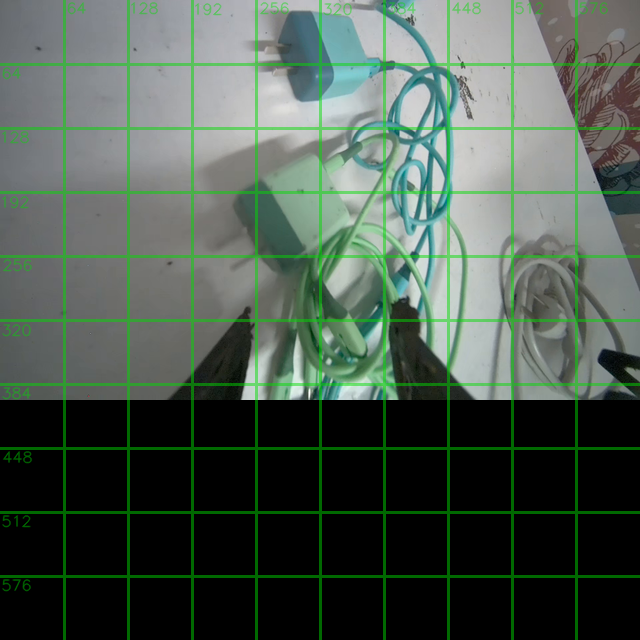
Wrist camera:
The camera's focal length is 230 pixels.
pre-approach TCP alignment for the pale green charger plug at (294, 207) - Left: 1.0 cm; up: 3.7 cm
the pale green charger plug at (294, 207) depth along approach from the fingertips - 2.7 cm
